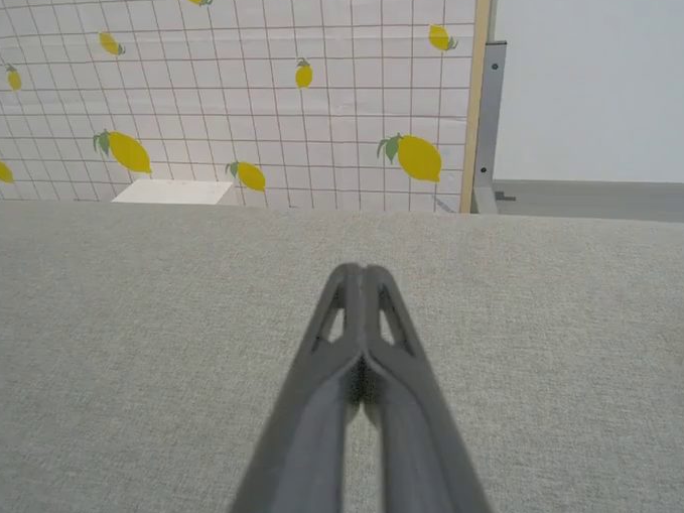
> What's the depth of the spot at pixel column 321, row 22 in this frame? Use centimeters.
82 cm
> Measured from the camera, is the spot at pixel column 247, row 247 farther than the spot at pixel column 338, row 21?
No
> What depth would a depth sensor at the camera report for the spot at pixel column 621, row 26? Use centimeters.
91 cm
> At what distance from the camera does the spot at pixel column 27, row 4 appear? Use centimeters.
89 cm
> Estimate the distance between the camera and the spot at pixel column 682, row 14. Use centimeters.
88 cm
> Estimate how far the spot at pixel column 621, row 26 lies from the spot at pixel column 338, row 21 in the physical scene. Use centimeters.
54 cm
> How far away does the spot at pixel column 71, row 94 sit from the point where this was shot? Use centimeters.
98 cm
